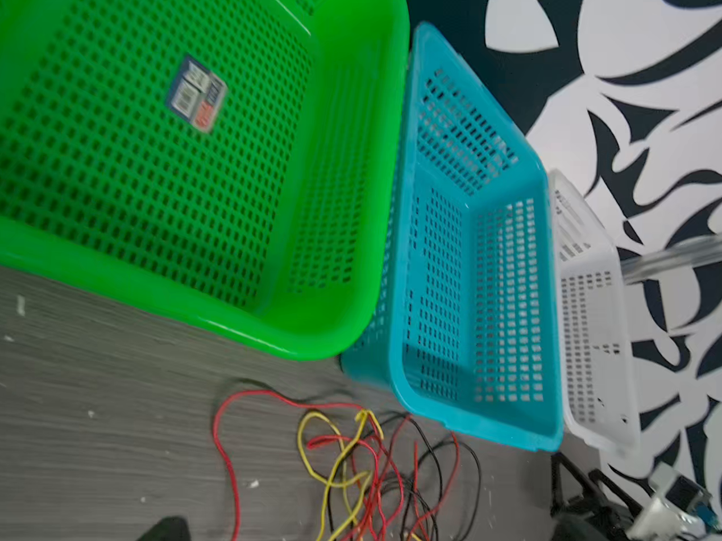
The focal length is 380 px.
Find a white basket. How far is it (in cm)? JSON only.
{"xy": [596, 356], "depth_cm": 63.5}
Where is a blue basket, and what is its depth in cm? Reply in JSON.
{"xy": [456, 344], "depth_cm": 47.1}
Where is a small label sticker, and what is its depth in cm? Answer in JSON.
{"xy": [198, 90], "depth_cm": 29.6}
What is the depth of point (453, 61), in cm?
38.6
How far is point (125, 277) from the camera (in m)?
0.162
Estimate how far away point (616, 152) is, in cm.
57.7
